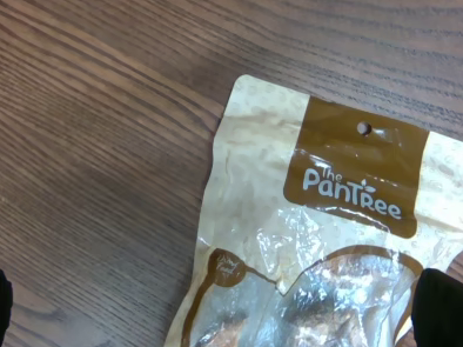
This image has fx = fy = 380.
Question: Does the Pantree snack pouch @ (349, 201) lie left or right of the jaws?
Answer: It's right for the Pantree snack pouch @ (349, 201).

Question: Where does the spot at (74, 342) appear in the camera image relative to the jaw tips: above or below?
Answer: The spot at (74, 342) appears below the jaw tips in the camera image.

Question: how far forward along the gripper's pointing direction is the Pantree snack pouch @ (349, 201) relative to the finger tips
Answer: About 96 mm along the axis.

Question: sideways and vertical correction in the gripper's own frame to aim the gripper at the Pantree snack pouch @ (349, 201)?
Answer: The gripper should go 75 mm right and 36 mm down.

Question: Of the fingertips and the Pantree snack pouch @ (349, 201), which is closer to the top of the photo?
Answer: The Pantree snack pouch @ (349, 201) is nearer the top of the photo than the fingertips.

